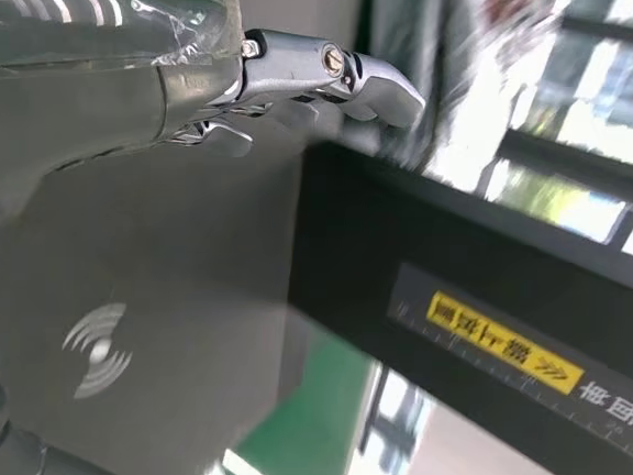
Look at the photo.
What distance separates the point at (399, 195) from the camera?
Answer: approximately 31.2 cm
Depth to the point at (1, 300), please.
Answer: approximately 20.3 cm
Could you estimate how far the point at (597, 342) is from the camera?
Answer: approximately 26.7 cm
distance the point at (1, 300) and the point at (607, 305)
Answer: approximately 29.9 cm
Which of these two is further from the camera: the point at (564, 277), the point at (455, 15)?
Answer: the point at (455, 15)
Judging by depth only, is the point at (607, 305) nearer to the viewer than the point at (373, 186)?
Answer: yes
